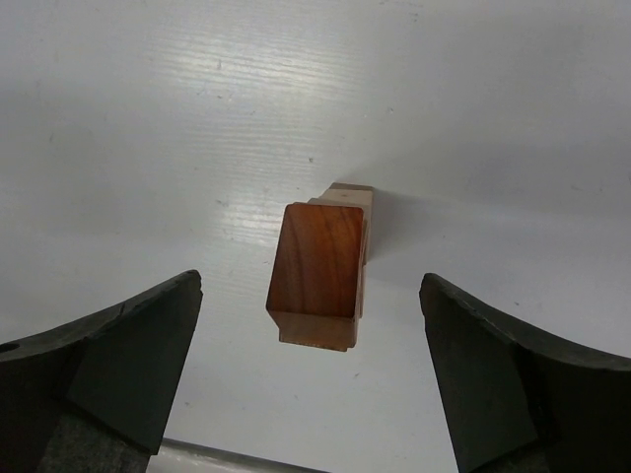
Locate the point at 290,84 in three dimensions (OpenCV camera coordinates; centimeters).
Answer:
(-2.3, -10.3, 26.4)

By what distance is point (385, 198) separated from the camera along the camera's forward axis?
277 millimetres

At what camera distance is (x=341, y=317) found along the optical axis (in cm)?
15.2

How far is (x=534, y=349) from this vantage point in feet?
0.25

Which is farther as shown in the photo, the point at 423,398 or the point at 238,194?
the point at 423,398

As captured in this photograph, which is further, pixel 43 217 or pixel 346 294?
pixel 43 217

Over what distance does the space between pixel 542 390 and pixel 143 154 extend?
11.78 inches

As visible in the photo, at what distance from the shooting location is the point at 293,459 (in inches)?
13.97

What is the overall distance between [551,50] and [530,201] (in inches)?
3.73

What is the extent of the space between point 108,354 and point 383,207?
216mm

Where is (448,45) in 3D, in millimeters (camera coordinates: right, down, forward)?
(79, -120, 244)

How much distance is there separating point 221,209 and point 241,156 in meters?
0.04

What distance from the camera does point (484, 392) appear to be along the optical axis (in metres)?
0.09

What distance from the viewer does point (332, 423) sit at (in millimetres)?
337

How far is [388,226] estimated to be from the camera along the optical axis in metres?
0.28

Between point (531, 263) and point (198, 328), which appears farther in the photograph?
point (198, 328)

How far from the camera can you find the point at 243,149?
0.922 ft
